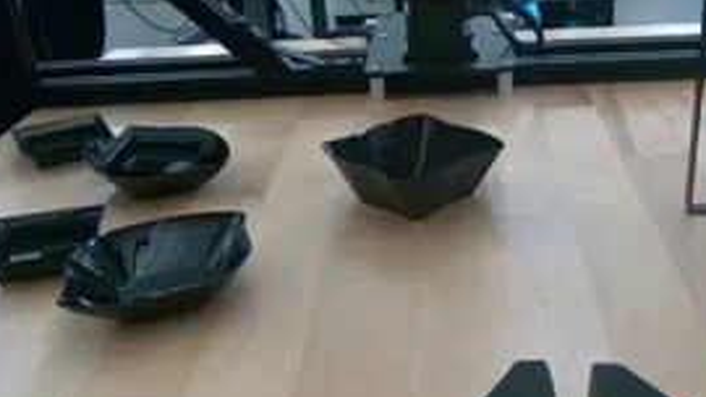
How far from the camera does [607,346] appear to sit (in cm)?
38.6

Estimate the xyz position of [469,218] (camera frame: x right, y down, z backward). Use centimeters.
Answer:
(7.3, 1.3, -52.8)

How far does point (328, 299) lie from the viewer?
0.457 metres

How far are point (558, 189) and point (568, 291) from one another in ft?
0.421

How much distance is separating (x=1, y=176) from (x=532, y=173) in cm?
38.4

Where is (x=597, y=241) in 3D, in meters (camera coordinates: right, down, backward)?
(0.143, 0.025, -0.481)

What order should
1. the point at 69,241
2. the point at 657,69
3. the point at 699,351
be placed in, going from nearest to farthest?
1. the point at 699,351
2. the point at 69,241
3. the point at 657,69

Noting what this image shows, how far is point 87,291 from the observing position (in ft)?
1.459

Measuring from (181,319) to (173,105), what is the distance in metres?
0.358

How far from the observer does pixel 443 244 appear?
1.636 ft

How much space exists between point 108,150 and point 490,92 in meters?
0.311

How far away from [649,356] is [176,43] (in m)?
0.665

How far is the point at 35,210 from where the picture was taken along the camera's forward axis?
1.977 feet

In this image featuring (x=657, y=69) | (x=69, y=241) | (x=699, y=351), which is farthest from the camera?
(x=657, y=69)

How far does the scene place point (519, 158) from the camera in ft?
1.969

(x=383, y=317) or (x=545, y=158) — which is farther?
(x=545, y=158)

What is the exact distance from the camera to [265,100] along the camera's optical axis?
2.531ft

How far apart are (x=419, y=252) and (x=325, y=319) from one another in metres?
0.081

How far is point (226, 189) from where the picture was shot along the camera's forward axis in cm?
60.2

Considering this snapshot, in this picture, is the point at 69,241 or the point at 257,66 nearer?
the point at 69,241

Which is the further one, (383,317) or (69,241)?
(69,241)

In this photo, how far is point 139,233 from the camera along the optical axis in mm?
490

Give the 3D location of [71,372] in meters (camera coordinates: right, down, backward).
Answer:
(-0.131, 0.083, -0.420)
